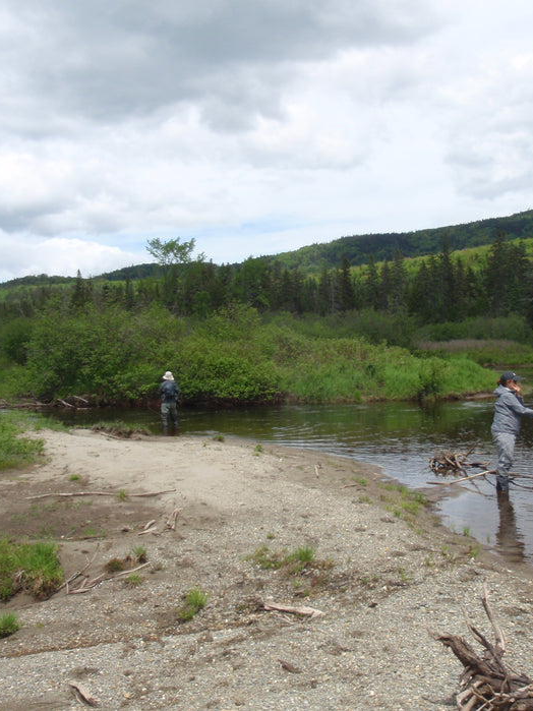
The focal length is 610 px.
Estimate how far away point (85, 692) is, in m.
5.504
